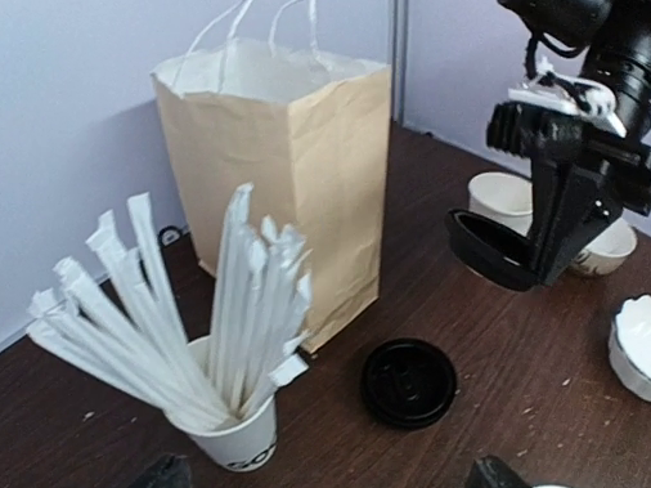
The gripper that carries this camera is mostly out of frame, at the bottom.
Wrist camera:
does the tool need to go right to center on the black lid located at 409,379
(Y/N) Y
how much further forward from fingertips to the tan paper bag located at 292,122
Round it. 23cm
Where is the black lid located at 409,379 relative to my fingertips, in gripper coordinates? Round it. 8cm to the right / 18cm down / 25cm forward
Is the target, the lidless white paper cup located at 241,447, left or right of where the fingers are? Left
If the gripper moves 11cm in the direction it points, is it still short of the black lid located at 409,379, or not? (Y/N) Y
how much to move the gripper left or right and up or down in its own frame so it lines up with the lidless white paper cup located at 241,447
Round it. 7cm to the left / 17cm down
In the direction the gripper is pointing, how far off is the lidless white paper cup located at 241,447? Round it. 15cm
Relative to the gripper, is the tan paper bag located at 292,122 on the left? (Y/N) Y
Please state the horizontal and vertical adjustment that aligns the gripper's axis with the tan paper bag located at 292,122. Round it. 3cm to the left / 5cm up
